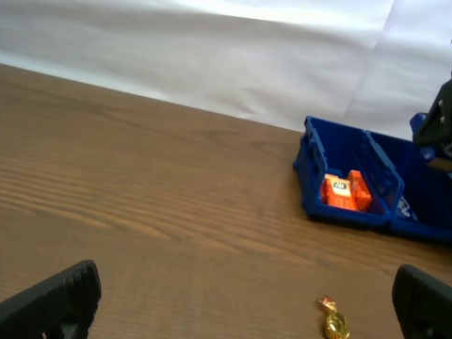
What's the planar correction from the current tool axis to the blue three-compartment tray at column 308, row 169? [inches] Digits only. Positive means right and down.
2.9, 4.5

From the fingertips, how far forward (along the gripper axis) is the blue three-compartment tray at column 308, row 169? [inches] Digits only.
12.3

